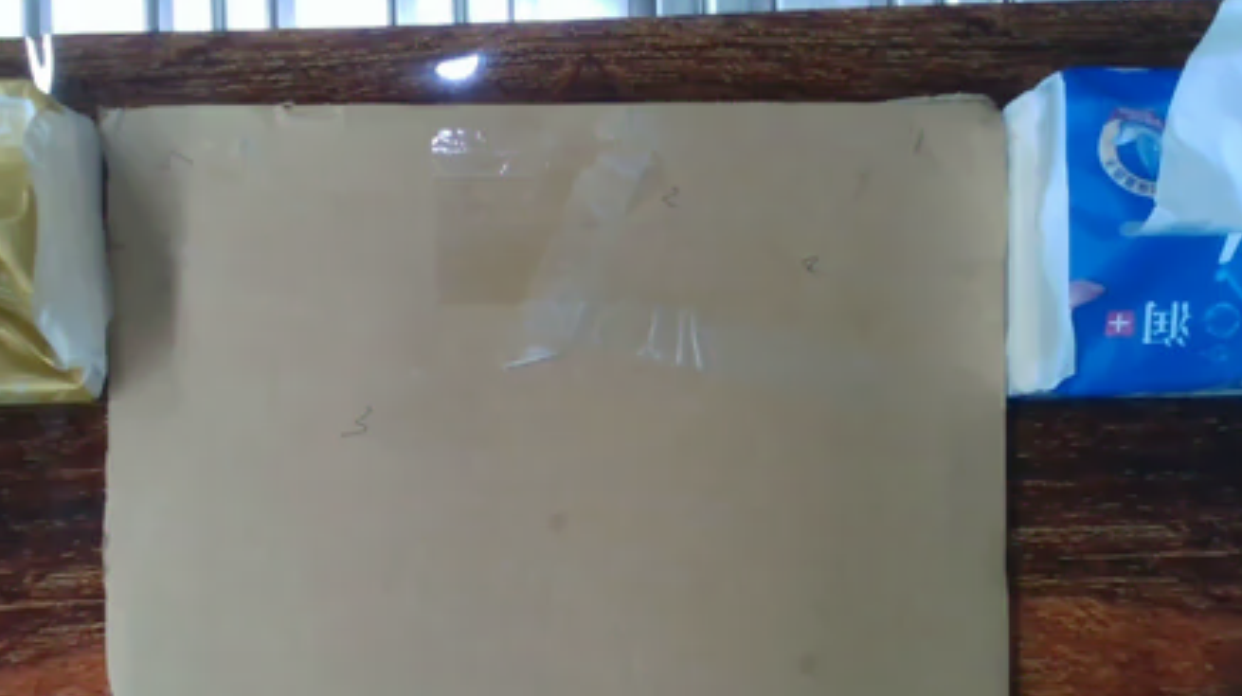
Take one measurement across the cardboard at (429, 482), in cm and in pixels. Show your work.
Physical size: about 28.7 cm
Endpoints: (109, 482), (1001, 482)
Size in pixels = 1001 - 109 = 892 px
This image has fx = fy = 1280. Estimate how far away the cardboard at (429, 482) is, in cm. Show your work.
Depth = focal length * physical size / size in pixels = 1280 * 28.7 / 892 = 41.2 cm
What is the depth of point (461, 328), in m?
0.409
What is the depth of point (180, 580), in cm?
41.0
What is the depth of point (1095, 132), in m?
0.377
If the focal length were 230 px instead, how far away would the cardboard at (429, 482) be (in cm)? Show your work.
Depth = focal length * physical size / size in pixels = 230 * 28.7 / 892 = 7.4 cm
